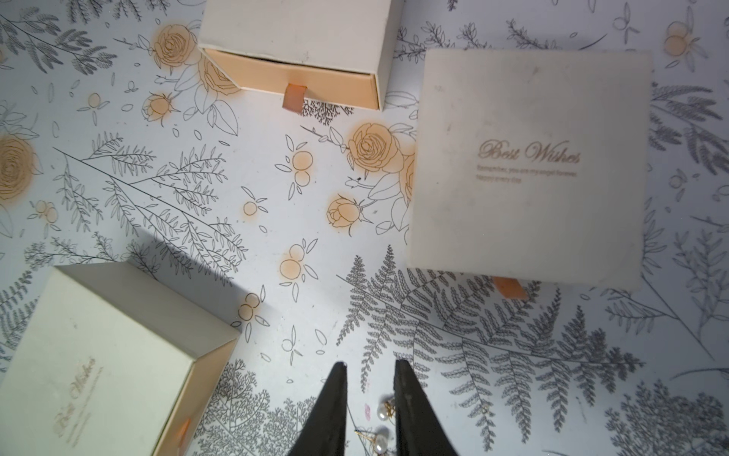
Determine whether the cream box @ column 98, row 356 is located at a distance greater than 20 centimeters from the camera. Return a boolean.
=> false
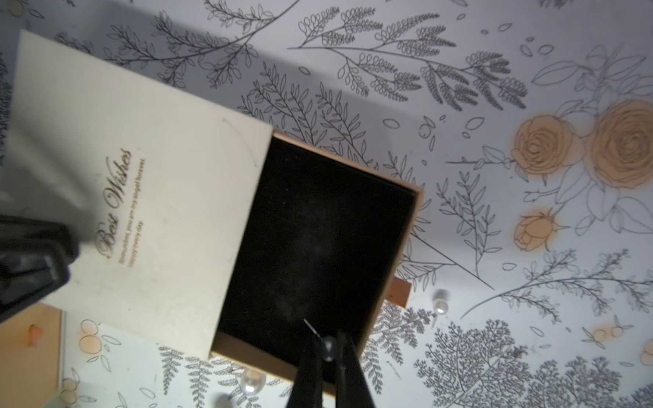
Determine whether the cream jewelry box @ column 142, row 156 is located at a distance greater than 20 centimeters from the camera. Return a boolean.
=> false
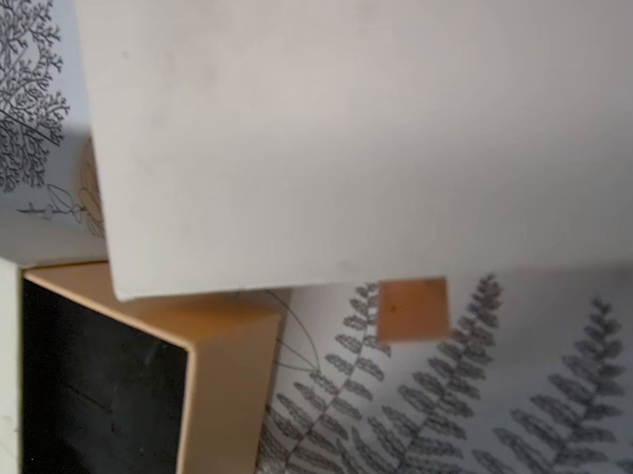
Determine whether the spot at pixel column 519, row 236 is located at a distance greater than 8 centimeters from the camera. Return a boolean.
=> false
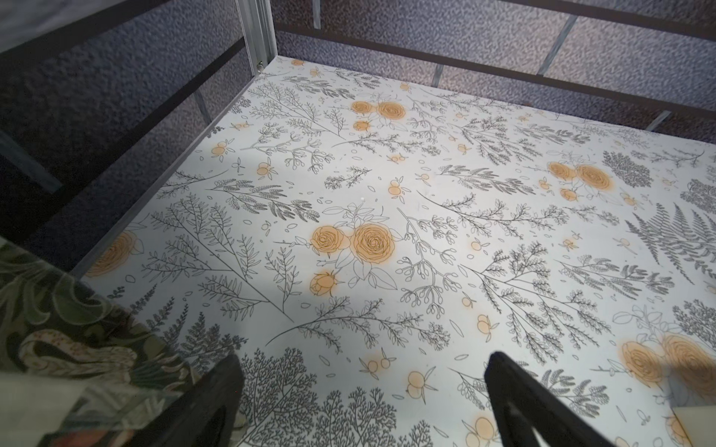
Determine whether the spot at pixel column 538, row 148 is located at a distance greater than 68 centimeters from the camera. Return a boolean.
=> false
